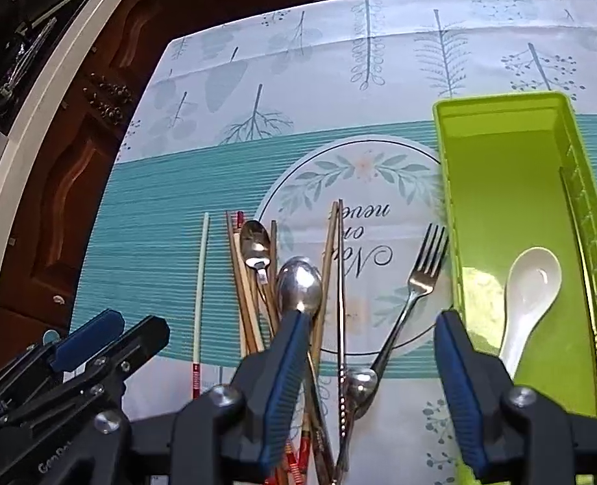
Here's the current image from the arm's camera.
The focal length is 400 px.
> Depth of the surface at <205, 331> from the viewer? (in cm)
35.2 cm
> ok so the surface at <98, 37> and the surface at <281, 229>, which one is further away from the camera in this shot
the surface at <98, 37>
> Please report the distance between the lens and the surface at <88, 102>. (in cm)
60.6 cm
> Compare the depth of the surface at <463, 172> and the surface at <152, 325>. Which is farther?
the surface at <463, 172>
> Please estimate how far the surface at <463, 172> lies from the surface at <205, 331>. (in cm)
26.9 cm
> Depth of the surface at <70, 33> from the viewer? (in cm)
56.9 cm
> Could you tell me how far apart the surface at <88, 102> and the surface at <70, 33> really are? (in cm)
14.4 cm
